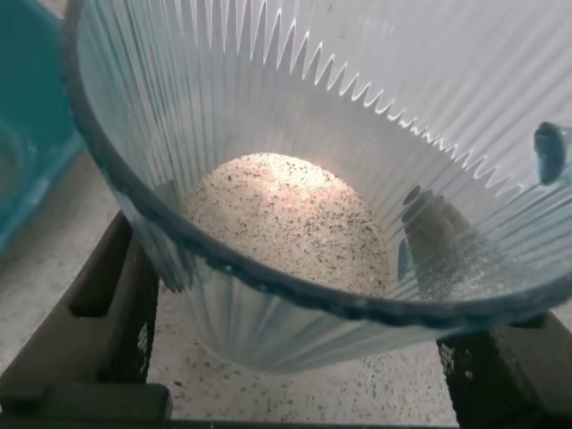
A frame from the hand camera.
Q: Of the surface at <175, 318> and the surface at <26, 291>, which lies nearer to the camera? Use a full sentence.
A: Between the surface at <175, 318> and the surface at <26, 291>, the lens is nearest to the surface at <26, 291>.
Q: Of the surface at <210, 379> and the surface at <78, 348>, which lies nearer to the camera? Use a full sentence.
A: Between the surface at <210, 379> and the surface at <78, 348>, the lens is nearest to the surface at <78, 348>.
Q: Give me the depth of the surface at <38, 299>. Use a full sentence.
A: Relative to the camera, the surface at <38, 299> sits at a depth of 198 millimetres.
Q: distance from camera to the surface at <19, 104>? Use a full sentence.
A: The distance between the lens and the surface at <19, 104> is 202 millimetres.
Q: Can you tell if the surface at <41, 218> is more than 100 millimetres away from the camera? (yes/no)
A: yes
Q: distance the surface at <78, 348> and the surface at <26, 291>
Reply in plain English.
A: Straight-line distance, the surface at <78, 348> to the surface at <26, 291>: 166 millimetres.
